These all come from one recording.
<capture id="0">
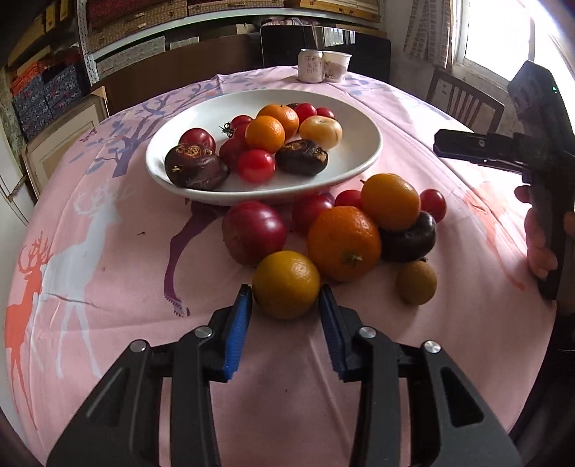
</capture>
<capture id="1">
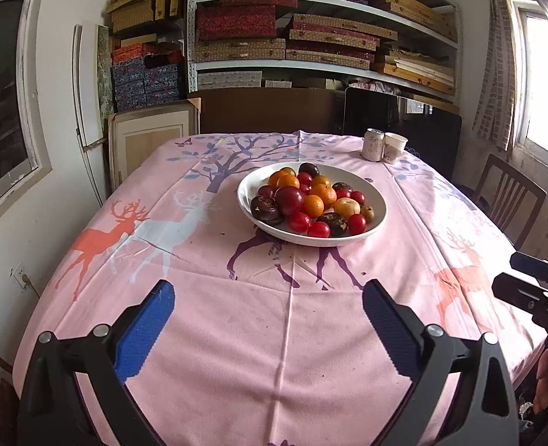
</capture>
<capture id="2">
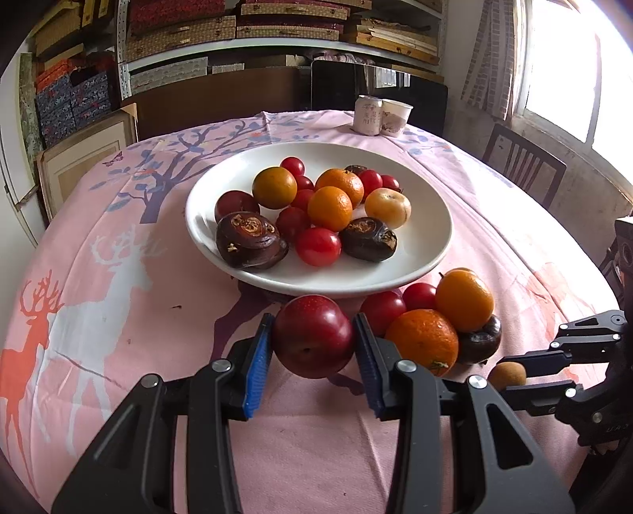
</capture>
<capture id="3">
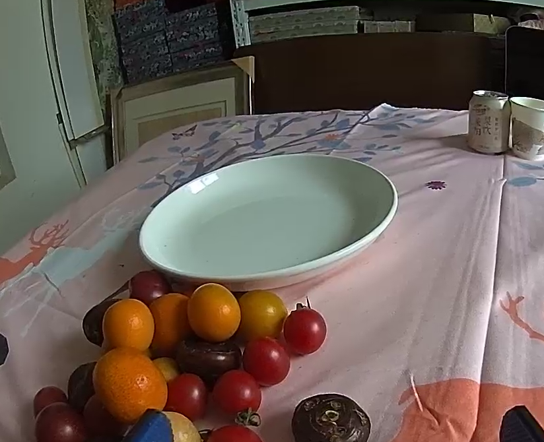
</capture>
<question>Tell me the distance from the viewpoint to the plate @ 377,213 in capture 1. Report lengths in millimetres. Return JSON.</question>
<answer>{"result_mm": 357}</answer>
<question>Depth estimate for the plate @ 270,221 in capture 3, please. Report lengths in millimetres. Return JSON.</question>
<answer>{"result_mm": 429}</answer>
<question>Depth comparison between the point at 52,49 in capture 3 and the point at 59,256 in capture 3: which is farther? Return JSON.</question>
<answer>{"result": "point at 52,49 in capture 3"}</answer>
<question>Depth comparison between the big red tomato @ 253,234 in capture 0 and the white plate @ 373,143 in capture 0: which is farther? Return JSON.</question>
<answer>{"result": "white plate"}</answer>
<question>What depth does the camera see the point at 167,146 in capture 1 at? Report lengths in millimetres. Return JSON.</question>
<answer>{"result_mm": 670}</answer>
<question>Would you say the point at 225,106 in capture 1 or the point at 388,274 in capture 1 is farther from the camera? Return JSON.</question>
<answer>{"result": "point at 225,106 in capture 1"}</answer>
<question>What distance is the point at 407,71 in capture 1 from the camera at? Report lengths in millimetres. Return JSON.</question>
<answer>{"result_mm": 1059}</answer>
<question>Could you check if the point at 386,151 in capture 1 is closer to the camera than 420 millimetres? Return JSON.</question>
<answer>{"result": false}</answer>
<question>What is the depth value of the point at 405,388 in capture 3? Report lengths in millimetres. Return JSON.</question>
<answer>{"result_mm": 217}</answer>
